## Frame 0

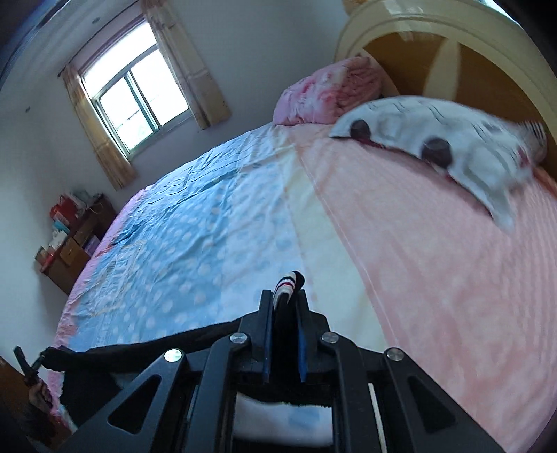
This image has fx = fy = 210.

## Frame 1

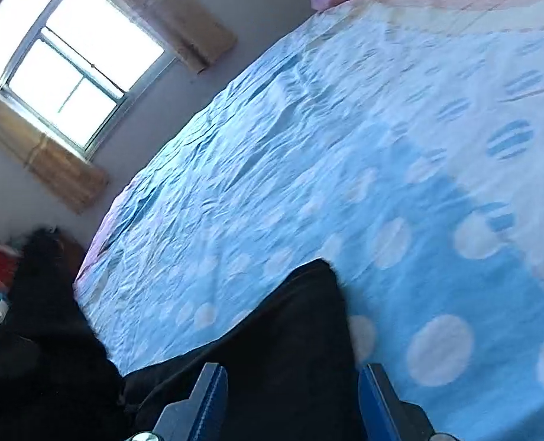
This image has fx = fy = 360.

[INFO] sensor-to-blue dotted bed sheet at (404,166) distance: 22.7cm
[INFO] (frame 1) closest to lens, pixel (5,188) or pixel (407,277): pixel (407,277)
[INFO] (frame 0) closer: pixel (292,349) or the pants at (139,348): pixel (292,349)
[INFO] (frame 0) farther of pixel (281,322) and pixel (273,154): pixel (273,154)
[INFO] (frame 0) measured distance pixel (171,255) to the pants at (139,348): 37.8cm
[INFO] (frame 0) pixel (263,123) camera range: 193.1cm
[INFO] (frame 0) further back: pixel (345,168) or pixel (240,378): pixel (345,168)
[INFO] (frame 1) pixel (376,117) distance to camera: 32.8cm
